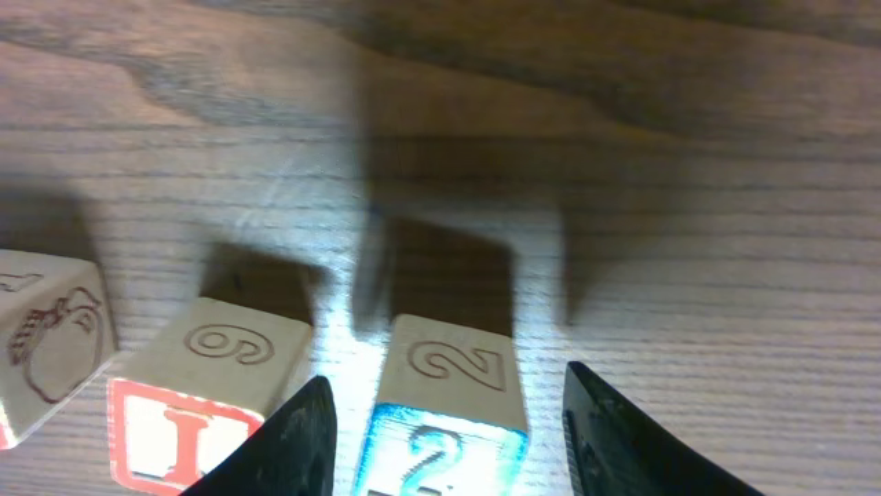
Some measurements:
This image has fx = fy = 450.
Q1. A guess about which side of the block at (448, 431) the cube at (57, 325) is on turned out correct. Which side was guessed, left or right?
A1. Left.

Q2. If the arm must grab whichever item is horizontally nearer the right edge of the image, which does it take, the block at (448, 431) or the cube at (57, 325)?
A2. The block.

